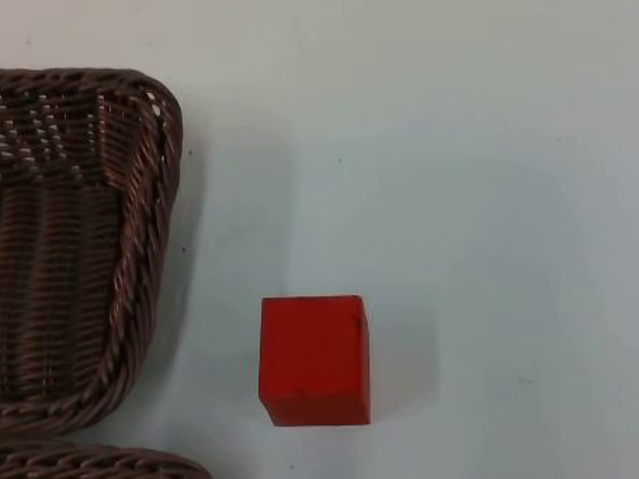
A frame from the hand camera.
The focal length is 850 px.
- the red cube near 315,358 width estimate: 0.050 m.
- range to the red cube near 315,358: 0.391 m.
